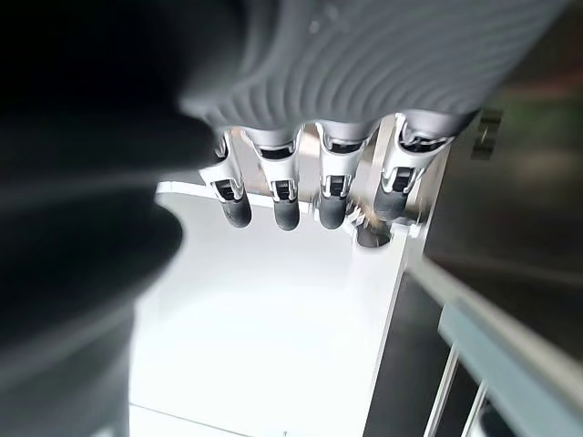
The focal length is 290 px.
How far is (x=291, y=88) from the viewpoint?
6.2 centimetres

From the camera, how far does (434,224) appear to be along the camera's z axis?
391 mm

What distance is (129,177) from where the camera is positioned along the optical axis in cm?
6.2

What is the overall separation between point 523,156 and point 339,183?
33.4 centimetres

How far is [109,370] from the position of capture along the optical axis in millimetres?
72

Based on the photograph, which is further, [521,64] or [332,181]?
[521,64]

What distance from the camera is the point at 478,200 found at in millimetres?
369

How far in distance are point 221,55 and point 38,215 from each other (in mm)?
44

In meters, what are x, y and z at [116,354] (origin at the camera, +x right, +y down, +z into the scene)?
(-0.040, 0.030, 0.071)

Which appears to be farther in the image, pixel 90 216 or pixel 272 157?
pixel 272 157

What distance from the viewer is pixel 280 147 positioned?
116 millimetres

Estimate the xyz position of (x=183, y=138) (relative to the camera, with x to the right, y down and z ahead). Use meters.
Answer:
(-0.022, -0.022, 0.067)

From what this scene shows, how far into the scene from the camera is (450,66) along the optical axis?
0.199ft

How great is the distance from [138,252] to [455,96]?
8.5 cm

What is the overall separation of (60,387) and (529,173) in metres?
0.465

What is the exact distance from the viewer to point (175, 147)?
0.217ft

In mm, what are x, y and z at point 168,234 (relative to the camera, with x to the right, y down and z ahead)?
(-27, 0, 71)

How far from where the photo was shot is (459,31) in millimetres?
52

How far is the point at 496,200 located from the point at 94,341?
1.450ft

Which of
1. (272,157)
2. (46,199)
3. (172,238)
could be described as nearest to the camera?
(46,199)

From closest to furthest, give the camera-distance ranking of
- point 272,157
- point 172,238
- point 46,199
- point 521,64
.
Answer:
point 46,199 → point 172,238 → point 272,157 → point 521,64

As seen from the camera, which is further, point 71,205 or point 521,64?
point 521,64

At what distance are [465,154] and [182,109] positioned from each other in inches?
15.57
